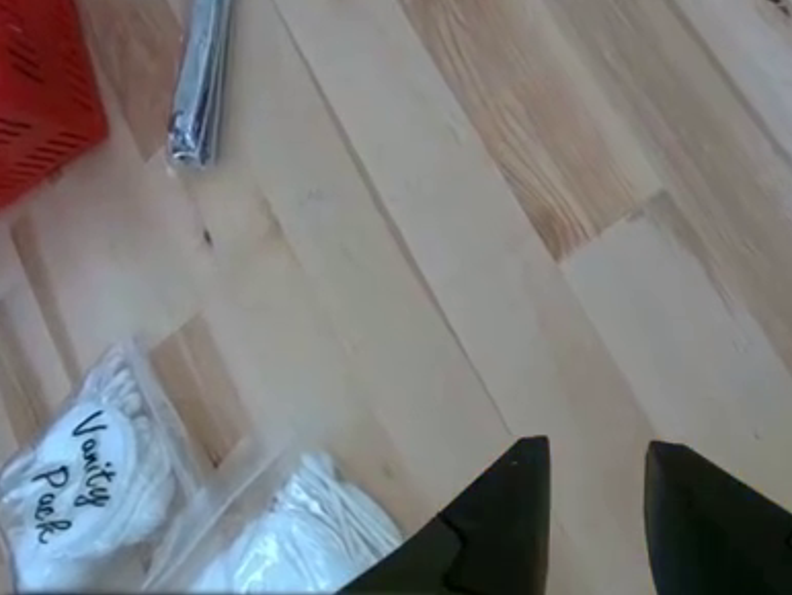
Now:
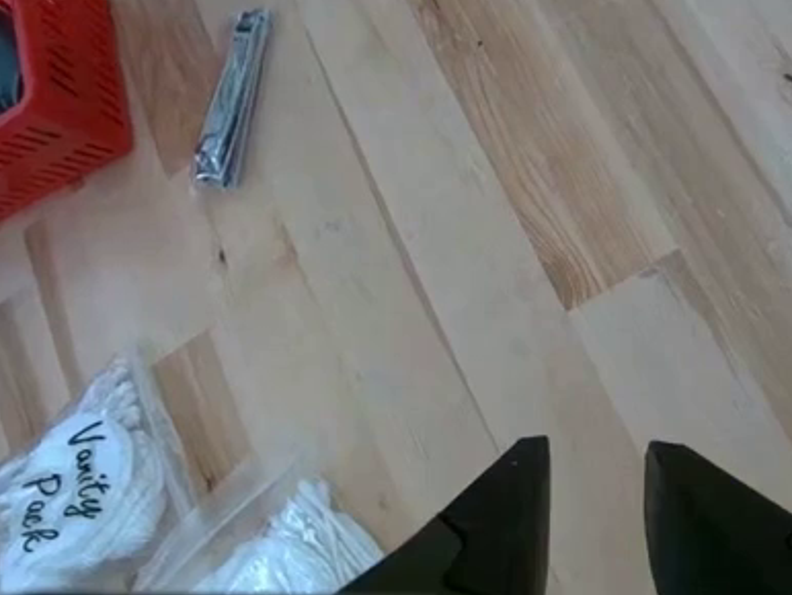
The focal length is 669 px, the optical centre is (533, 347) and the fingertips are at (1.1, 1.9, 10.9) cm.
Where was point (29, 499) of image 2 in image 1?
[40, 492]
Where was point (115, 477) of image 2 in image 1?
[121, 464]
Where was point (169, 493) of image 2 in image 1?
[176, 476]
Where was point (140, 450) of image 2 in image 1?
[143, 436]
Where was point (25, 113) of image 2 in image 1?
out of view
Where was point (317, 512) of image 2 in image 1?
[321, 483]
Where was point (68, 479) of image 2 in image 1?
[75, 469]
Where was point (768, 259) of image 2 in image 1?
[759, 191]
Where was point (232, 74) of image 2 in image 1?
[198, 46]
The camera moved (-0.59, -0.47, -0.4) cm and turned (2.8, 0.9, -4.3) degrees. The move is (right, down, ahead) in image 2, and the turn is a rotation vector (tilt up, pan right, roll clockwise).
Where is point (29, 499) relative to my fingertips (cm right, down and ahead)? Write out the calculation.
Same point in image 1: (40, 492)
Lens distortion: small
With the camera's turn undone = (40, 492) rotated by (-2.8, -0.9, 4.3) degrees = (7, 490)
Shift in x = 7 - 29 = -22 px
Pixels from centre = 7 - 533 = -526 px
Depth = (focal length × move right - pixels from centre × move ahead) / shift = (669 × (-0.59) - (-526) × (-0.4)) / (-22) = (-394.71 - 210.4) / (-22) = -605.11 / (-22) = 27.5 cm
Right of the camera ≈ -21.0 cm
Down from the camera ≈ 6.3 cm
From the fingertips = (right, down, depth) - fingertips = (-21.0, 6.3, 27.5) - (1.1, 1.9, 10.9) = (-22.1, 4.4, 16.6) cm
If I closed now, would that point be between the fingertips? no
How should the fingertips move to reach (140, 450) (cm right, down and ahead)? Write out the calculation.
Same point in image 1: (143, 436)
Lens distortion: small
With the camera's turn undone = (143, 436) rotated by (-2.8, -0.9, 4.3) degrees = (119, 440)
Shift in x = 119 - 140 = -21 px
Pixels from centre = 119 - 533 = -414 px
Depth = (focal length × move right - pixels from centre × move ahead) / shift = (669 × (-0.59) - (-414) × (-0.4)) / (-21) = (-394.71 - 165.6) / (-21) = -560.31 / (-21) = 26.7 cm
Right of the camera = (x - centre x) × depth / focal length = (140 - 533) × 26.7 / 669 = -15.7 cm
Down from the camera = (y - centre y) × depth / focal length = (450 - 347) × 26.7 / 669 = 4.1 cm
From the fingertips = (right, down, depth) - fingertips = (-15.7, 4.1, 26.7) - (1.1, 1.9, 10.9) = (-16.8, 2.2, 15.8) cm
If I closed now, would that point be between the fingertips? no
